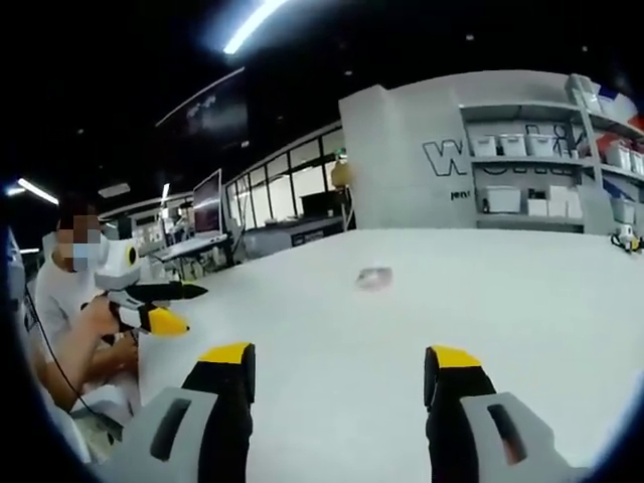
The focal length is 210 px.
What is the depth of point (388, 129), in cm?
244.9
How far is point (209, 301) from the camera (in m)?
0.450
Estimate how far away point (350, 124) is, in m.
2.694
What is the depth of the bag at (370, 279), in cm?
45.0
